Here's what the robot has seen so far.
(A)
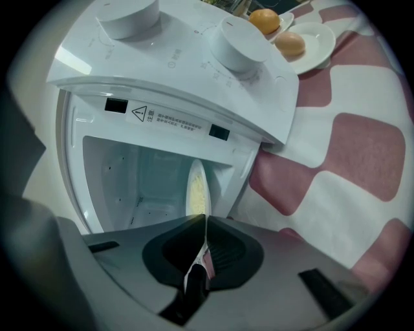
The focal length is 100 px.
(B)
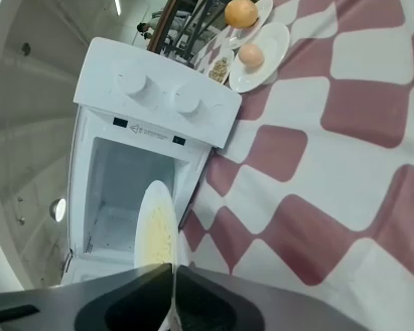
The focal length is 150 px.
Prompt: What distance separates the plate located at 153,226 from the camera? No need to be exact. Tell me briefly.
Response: It's roughly 146 mm from the lens.

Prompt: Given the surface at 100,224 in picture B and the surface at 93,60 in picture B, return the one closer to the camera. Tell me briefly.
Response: The surface at 93,60 in picture B is closer.

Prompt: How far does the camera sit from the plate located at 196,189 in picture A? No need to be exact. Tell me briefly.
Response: I'd estimate 152 mm.

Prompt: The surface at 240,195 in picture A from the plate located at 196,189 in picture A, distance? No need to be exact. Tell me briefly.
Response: It's about 77 mm.

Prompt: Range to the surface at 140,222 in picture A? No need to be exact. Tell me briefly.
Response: Around 261 mm.

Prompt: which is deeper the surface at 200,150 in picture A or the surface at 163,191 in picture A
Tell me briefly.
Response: The more distant is the surface at 163,191 in picture A.

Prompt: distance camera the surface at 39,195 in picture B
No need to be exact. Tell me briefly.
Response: It's roughly 2093 mm from the lens.

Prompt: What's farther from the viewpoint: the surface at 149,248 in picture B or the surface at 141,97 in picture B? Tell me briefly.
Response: The farther one is the surface at 141,97 in picture B.

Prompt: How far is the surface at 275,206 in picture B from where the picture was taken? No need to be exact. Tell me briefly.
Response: Around 169 mm.

